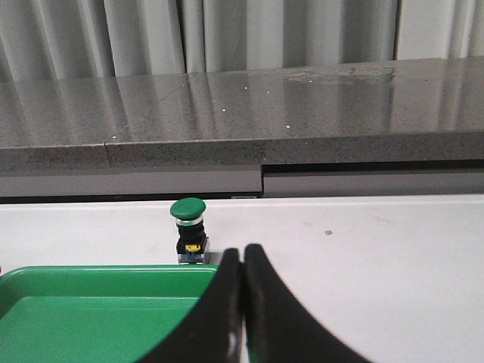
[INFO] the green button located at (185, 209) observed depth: 15.5 in.
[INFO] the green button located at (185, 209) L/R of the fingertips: Left.
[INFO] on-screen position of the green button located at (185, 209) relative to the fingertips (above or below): Above.
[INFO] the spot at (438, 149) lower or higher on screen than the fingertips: Higher.
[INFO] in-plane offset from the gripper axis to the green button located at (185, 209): Left 2.4 in and down 4.1 in.
